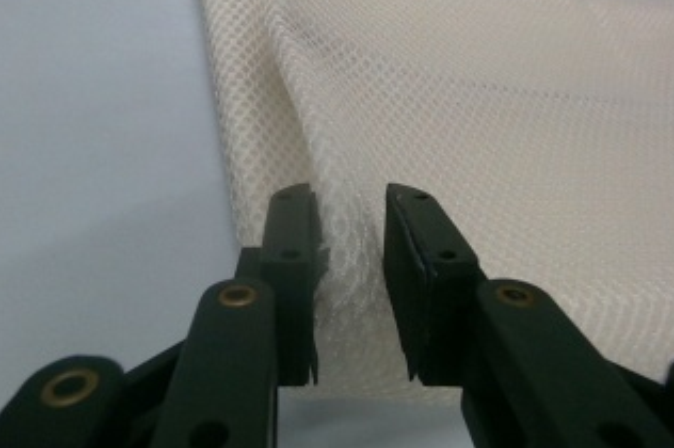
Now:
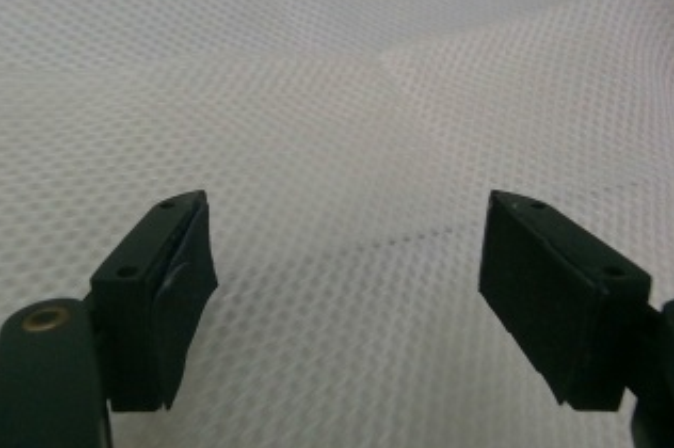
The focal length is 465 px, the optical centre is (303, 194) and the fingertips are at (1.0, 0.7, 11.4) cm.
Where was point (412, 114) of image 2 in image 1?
[607, 39]
